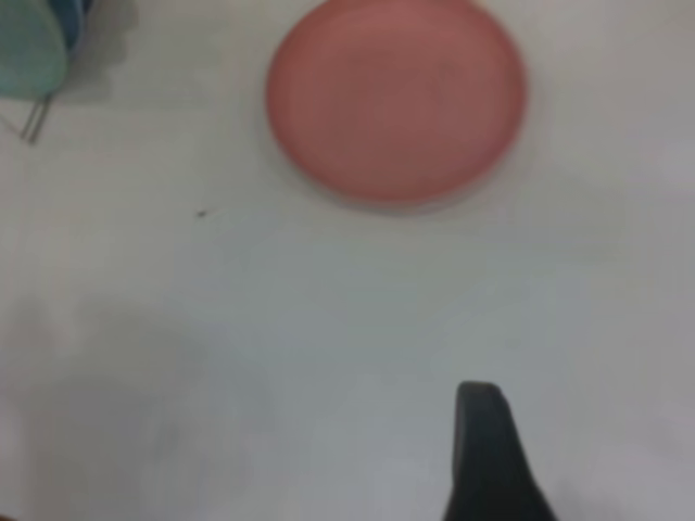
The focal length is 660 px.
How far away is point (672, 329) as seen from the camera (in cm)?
43.2

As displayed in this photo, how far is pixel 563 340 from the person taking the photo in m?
0.44

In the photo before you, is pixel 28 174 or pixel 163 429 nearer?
pixel 163 429

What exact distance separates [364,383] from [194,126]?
0.822 feet

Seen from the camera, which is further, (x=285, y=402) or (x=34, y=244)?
(x=34, y=244)

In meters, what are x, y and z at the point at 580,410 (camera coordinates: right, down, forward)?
(0.151, 0.092, 0.421)

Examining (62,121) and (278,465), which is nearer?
(278,465)

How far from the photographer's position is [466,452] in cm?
9.8

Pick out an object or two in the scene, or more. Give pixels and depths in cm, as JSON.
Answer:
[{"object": "pink plate", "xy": [395, 100], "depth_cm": 51.7}]

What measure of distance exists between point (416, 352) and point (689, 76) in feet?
0.96

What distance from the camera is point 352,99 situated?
522 mm

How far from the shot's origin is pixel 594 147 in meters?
0.49

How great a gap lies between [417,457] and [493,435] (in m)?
0.34

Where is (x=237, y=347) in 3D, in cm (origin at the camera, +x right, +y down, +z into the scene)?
(-7.3, 5.8, 46.4)

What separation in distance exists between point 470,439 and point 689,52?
20.01 inches

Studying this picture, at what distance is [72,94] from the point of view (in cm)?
56.0

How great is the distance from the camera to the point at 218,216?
19.79 inches

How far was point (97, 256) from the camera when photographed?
19.81 inches
